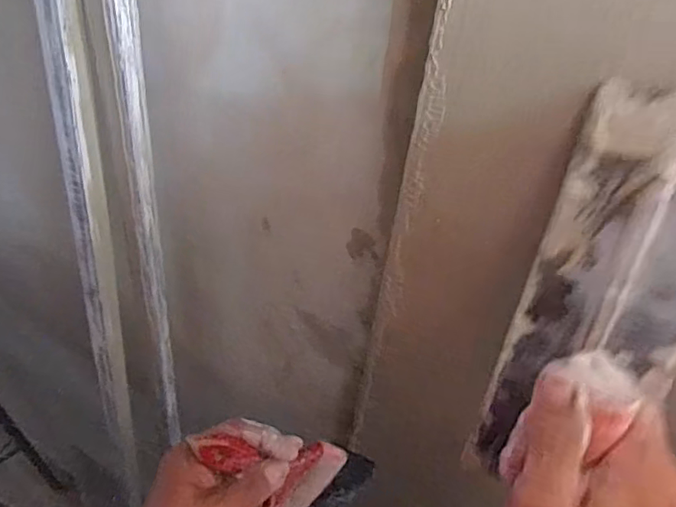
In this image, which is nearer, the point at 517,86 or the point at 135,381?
the point at 517,86

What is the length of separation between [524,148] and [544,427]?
0.154 meters

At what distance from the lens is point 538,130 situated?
1.153 feet

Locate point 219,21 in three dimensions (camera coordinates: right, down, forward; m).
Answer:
(-0.101, -0.199, 0.450)

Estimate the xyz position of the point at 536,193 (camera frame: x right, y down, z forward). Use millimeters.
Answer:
(118, -42, 385)

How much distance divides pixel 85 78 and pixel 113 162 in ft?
0.347

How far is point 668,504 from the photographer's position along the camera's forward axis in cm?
33.3

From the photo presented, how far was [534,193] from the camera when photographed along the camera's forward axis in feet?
1.265

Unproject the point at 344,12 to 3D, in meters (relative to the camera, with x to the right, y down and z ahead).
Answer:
(0.003, -0.177, 0.403)

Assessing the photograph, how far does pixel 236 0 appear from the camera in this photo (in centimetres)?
43.2

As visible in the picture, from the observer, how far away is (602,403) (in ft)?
1.084

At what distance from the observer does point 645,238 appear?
0.347m

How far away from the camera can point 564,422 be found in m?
0.330

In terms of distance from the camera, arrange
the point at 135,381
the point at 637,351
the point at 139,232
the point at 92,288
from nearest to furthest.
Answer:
1. the point at 637,351
2. the point at 139,232
3. the point at 92,288
4. the point at 135,381

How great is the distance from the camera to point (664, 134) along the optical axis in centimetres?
32.0

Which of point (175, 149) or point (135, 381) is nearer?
point (175, 149)

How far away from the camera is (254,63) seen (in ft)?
1.550

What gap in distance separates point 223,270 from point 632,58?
0.550 m

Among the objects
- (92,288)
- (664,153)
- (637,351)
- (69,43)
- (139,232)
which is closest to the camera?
(664,153)

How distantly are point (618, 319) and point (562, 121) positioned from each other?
0.393ft

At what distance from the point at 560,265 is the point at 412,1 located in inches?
7.48

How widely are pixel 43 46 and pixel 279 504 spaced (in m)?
0.434

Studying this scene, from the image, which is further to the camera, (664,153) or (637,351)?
(637,351)
